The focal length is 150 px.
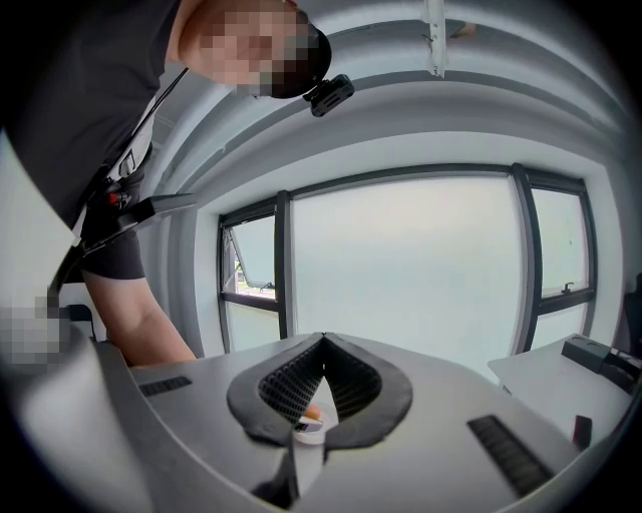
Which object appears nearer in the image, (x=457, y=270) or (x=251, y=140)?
(x=457, y=270)

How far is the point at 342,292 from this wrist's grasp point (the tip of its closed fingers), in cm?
91.3

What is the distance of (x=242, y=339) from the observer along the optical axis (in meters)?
1.392

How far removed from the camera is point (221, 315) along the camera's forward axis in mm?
1405

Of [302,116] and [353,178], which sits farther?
[353,178]

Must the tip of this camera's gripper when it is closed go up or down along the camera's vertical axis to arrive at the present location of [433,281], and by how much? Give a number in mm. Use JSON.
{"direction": "down", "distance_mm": 94}

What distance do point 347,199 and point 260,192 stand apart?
0.667m

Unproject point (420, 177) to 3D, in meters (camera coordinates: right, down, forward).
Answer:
(0.597, -0.480, 0.781)

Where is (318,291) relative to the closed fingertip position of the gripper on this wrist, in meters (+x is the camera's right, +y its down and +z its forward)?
(-0.029, 0.198, 0.954)

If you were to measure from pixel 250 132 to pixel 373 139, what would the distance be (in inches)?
28.96

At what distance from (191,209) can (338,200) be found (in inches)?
62.39

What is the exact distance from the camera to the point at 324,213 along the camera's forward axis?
105.2 centimetres

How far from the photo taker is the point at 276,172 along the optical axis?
2.723ft

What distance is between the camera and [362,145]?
0.618 meters

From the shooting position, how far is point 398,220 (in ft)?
2.800

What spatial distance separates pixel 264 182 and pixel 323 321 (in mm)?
1053

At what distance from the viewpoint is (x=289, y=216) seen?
3.660 feet

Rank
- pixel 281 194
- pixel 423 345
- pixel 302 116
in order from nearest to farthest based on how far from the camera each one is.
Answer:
1. pixel 302 116
2. pixel 423 345
3. pixel 281 194

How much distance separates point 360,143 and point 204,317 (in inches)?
75.77

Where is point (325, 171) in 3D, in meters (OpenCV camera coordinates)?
(0.012, -0.512, 0.855)

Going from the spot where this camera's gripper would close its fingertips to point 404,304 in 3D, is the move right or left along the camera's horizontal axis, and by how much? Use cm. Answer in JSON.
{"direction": "right", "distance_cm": 49.4}

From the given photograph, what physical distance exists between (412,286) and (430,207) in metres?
0.480

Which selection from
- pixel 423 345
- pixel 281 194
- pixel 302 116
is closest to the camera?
pixel 302 116

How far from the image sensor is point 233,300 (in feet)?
4.377

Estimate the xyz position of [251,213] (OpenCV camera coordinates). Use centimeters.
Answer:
(-64.8, -37.7, 126.2)

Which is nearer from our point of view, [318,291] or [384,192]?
[384,192]

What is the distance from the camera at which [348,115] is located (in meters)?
0.619
